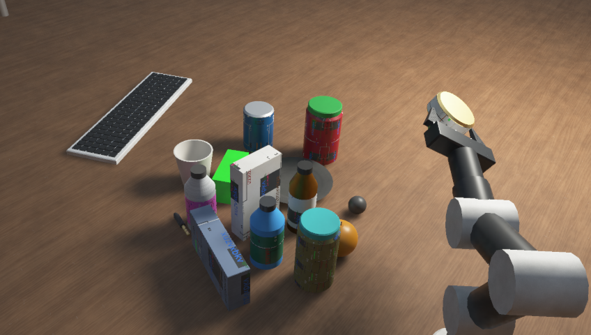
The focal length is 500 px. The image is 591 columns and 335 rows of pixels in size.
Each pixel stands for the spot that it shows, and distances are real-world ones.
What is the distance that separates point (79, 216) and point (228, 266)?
39.5 cm

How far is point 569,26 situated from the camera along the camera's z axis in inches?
81.75

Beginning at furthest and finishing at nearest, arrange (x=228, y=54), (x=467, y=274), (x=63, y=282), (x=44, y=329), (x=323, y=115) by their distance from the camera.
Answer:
(x=228, y=54) → (x=323, y=115) → (x=467, y=274) → (x=63, y=282) → (x=44, y=329)

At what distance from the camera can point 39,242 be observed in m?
0.975

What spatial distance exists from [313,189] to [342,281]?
7.12 inches

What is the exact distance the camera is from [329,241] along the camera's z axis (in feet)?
2.753

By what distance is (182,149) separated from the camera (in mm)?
1125

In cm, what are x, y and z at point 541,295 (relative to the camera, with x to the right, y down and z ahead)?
(26.2, 13.7, 53.9)

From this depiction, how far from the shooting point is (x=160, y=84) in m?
1.465

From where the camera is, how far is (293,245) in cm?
100.7

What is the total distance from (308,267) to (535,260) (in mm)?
406

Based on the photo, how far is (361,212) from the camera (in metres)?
1.075

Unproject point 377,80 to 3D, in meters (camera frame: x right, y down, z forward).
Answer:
(0.259, -0.275, 1.597)

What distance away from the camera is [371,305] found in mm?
901

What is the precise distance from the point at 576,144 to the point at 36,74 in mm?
1553

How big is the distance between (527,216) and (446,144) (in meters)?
0.435

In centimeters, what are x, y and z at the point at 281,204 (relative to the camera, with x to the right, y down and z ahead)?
(-3.0, 8.1, 110.2)

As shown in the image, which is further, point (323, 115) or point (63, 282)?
point (323, 115)

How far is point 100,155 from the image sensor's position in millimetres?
1181

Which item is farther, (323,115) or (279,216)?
(323,115)

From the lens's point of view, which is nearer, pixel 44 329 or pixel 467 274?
pixel 44 329

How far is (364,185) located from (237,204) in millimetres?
342

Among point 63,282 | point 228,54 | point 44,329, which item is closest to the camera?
point 44,329
